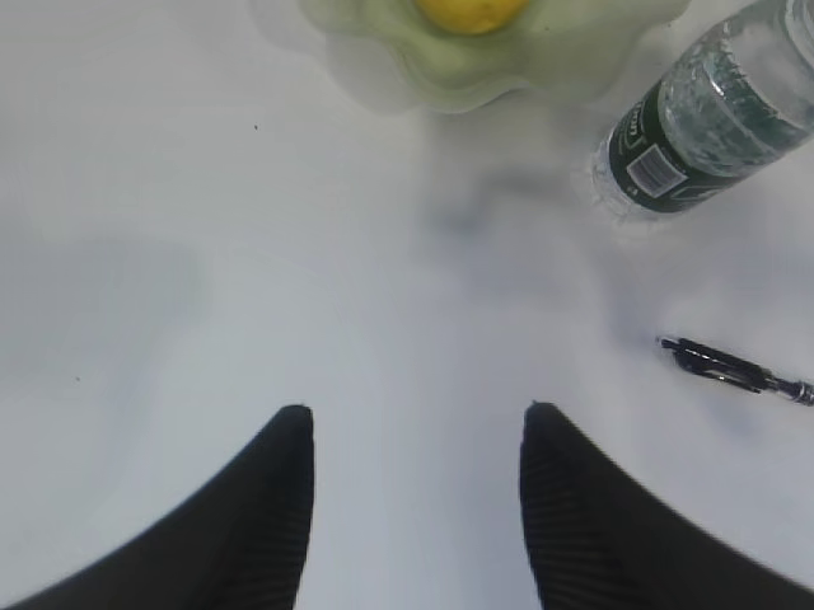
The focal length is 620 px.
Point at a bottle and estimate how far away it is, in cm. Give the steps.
Location: (730, 108)
Edges: (679, 59), (748, 176)
Apparent span = sqrt((748 - 679)^2 + (176 - 59)^2) = 136 px
True span: about 5.7 cm
Distance = focal length * true span / apparent span = 620 * 5.7 / 136 = 26.0 cm
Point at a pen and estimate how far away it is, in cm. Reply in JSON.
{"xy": [702, 361], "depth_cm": 33.5}
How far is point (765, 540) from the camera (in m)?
0.325
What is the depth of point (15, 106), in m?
0.335
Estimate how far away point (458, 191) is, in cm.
34.7
